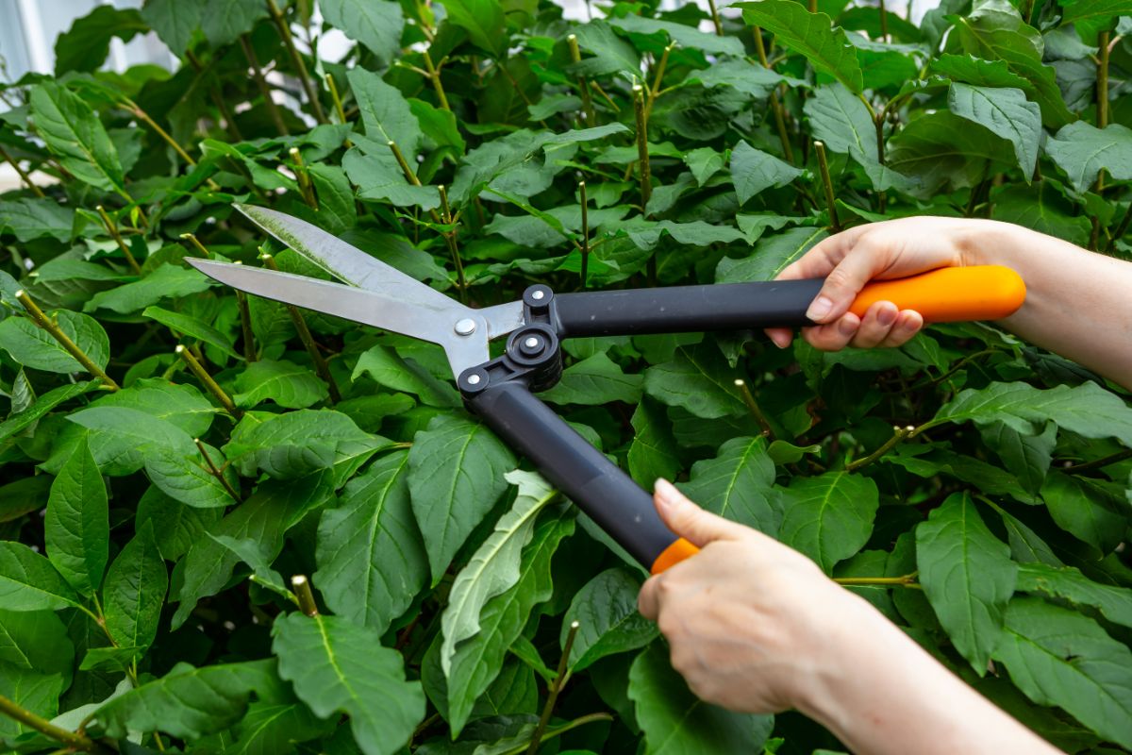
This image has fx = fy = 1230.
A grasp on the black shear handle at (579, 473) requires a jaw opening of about 3.1cm.
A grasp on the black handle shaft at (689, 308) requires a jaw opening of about 3.0cm.
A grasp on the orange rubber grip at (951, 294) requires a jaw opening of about 3.5cm.
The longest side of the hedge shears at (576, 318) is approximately 54.2cm.
